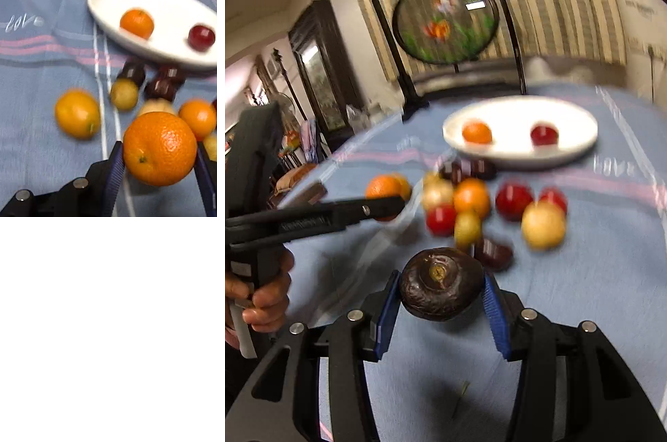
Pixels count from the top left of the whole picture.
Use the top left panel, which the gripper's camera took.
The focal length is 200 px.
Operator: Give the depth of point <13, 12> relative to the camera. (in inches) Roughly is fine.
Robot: Roughly 10 in.
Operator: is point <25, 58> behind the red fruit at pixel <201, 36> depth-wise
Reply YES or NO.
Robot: NO
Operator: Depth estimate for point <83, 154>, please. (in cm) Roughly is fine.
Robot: Roughly 16 cm from the viewpoint.
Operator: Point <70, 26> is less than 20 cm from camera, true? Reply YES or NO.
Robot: NO
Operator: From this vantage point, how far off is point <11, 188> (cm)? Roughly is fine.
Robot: Looks like 13 cm.
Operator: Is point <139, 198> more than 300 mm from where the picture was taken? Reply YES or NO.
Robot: NO
